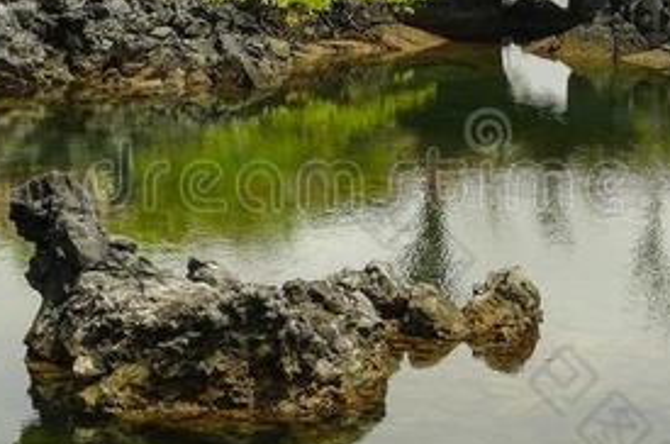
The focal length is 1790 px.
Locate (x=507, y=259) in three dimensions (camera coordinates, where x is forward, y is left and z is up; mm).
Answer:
(47213, -4570, -997)

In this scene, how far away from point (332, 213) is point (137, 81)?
77.3ft

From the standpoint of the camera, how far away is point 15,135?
214 ft

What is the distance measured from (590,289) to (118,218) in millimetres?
14816

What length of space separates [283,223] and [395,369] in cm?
1382

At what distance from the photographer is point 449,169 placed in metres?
60.1

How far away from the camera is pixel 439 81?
78799mm

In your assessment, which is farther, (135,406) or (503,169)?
(503,169)

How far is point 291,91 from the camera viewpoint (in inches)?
2969

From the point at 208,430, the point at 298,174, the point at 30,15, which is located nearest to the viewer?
the point at 208,430

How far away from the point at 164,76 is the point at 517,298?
3693 cm

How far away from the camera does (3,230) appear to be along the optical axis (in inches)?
1960

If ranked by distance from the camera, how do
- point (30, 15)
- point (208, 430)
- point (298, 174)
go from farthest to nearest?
point (30, 15) > point (298, 174) > point (208, 430)

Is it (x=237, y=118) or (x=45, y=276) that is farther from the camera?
(x=237, y=118)

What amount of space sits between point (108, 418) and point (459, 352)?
331 inches

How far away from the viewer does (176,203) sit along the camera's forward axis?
54699mm

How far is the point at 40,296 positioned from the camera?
43668 mm

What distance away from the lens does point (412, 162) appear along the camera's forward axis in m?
61.3

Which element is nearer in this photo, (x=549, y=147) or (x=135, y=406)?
(x=135, y=406)

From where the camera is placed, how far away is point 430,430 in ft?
115

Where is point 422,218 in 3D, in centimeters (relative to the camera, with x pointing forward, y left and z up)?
(5258, -258, 11)

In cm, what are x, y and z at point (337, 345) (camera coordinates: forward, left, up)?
(3578, -5, -245)

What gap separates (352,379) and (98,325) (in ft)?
17.1
